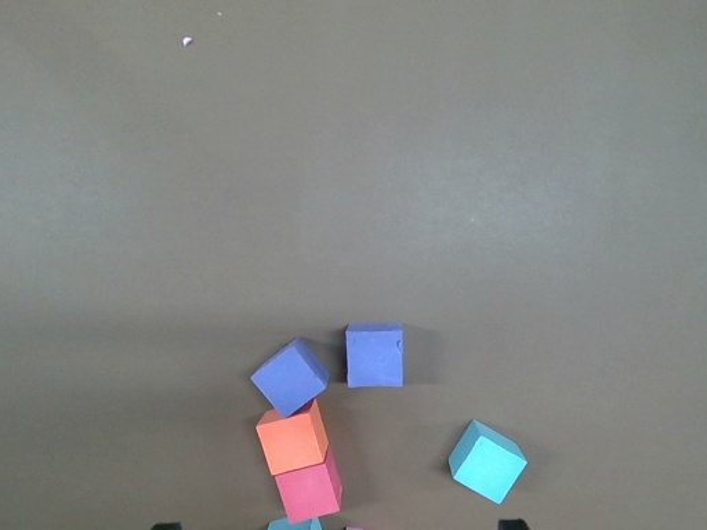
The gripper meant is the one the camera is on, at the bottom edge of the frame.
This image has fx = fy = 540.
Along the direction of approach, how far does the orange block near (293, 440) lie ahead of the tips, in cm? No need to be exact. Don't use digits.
Forty-one centimetres.
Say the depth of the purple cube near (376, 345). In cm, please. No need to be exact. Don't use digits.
Fifty-six centimetres.
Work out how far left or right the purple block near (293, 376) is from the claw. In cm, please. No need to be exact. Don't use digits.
Seven centimetres left.
